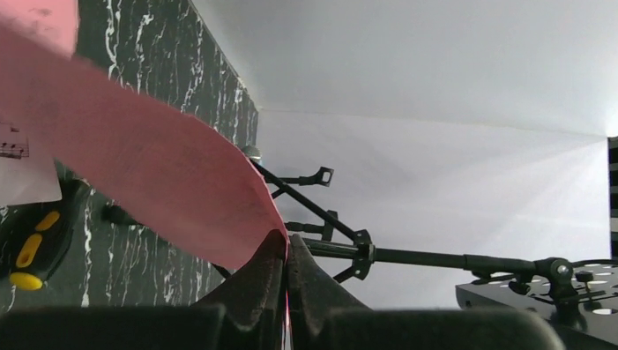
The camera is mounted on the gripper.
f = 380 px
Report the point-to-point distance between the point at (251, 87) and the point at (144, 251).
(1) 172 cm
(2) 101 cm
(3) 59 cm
3
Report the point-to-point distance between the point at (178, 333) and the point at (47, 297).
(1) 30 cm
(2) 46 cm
1
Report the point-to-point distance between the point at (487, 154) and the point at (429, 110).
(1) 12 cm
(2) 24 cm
2
